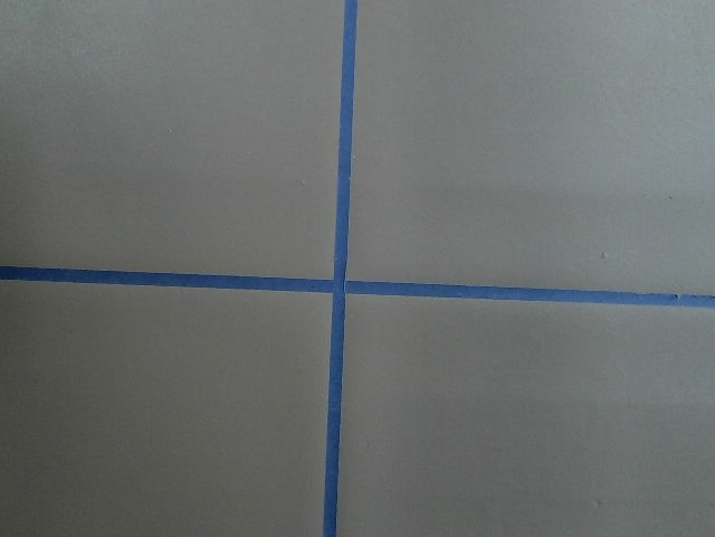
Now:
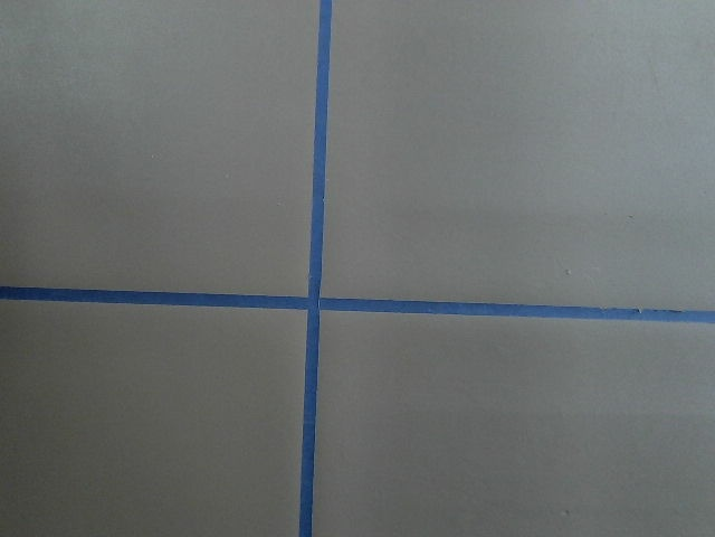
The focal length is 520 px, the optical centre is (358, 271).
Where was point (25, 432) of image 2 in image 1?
[40, 418]
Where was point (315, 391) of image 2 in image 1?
[340, 377]
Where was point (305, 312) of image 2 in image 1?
[330, 296]
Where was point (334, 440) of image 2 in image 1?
[360, 428]
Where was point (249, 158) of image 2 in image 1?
[272, 133]
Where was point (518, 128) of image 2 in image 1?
[555, 103]
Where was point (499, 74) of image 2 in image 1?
[535, 45]
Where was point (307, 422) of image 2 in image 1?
[332, 409]
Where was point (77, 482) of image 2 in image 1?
[95, 470]
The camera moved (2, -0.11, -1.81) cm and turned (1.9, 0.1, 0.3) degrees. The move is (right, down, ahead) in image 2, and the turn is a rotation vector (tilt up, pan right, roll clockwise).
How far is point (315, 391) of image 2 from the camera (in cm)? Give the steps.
Match in image 1: (340, 377)
Lens distortion: small
Corrected for the turn = (340, 377) rotated by (-1.9, -0.1, -0.3) degrees = (340, 395)
Parallax in x = 340 - 315 = 25 px
Pixels from centre = 340 - 358 = -18 px
Depth = (focal length * move right - pixels from centre * move ahead) / parallax = (520 * 2 - (-18) * (-1.81)) / 25 = (1040 - 32.58) / 25 = 1007.42 / 25 = 40.3 cm
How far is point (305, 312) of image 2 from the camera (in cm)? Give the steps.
Match in image 1: (330, 296)
Lens distortion: small
Corrected for the turn = (330, 296) rotated by (-1.9, -0.1, -0.3) degrees = (329, 313)
Parallax in x = 329 - 305 = 24 px
Pixels from centre = 329 - 358 = -29 px
Depth = (focal length * move right - pixels from centre * move ahead) / parallax = (520 * 2 - (-29) * (-1.81)) / 24 = (1040 - 52.49) / 24 = 987.51 / 24 = 41.1 cm
